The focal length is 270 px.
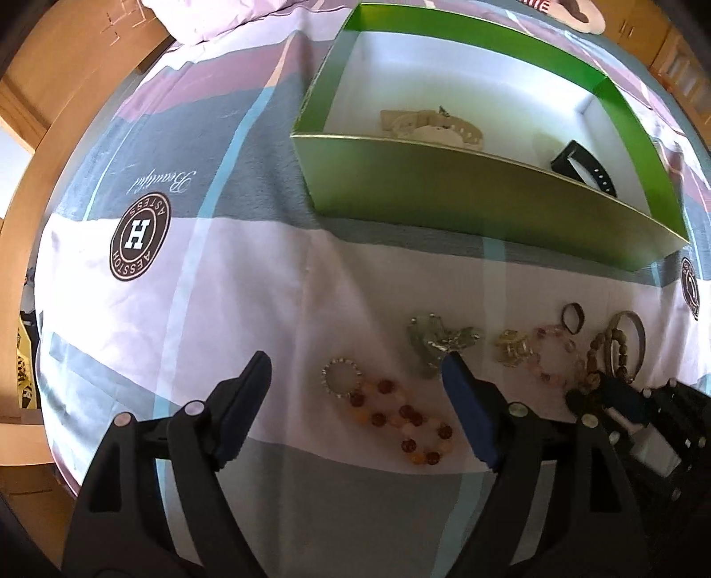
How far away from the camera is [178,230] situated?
0.174m

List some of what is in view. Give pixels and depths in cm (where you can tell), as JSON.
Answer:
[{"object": "cream bracelet", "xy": [426, 124]}, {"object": "black band", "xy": [586, 166]}, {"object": "green box", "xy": [467, 195], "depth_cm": 12.1}, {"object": "pink pillow", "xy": [213, 17]}, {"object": "patchwork sheet", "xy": [186, 266], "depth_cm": 16.5}, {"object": "red-orange bead bracelet", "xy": [400, 418]}]

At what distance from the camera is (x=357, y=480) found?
12.4cm

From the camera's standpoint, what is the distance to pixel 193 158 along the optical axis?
0.193 metres

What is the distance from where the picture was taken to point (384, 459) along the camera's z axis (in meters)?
0.127

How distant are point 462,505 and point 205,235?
24.6 cm

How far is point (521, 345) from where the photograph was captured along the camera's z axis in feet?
0.457

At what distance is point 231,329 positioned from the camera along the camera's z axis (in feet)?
0.497

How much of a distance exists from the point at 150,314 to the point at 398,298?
6.86 inches

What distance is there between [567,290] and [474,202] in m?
0.099

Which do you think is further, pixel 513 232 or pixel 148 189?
pixel 148 189

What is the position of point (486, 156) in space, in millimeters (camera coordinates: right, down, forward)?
(52, -50, 92)

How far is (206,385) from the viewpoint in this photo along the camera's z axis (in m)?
0.143

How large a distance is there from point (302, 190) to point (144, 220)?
147 mm

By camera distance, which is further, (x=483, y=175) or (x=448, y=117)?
(x=448, y=117)

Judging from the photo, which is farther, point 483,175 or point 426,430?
point 426,430

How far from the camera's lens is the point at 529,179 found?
9.6 centimetres

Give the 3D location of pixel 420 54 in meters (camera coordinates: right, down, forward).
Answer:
(0.065, -0.229, 0.197)
